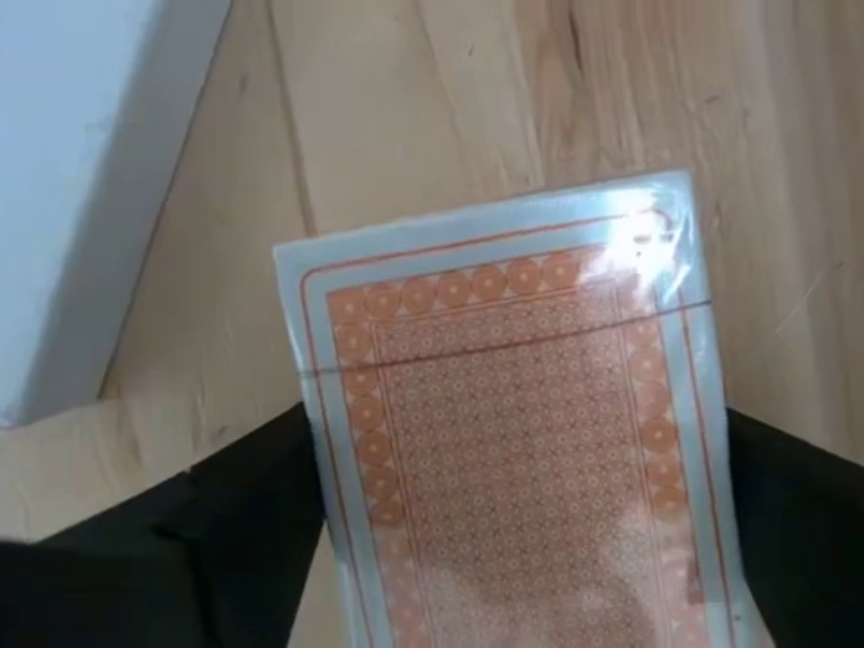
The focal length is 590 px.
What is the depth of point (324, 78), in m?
0.106
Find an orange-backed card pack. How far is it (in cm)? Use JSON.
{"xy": [519, 450], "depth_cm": 9.4}
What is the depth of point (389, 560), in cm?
9.5
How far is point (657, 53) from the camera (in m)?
0.104
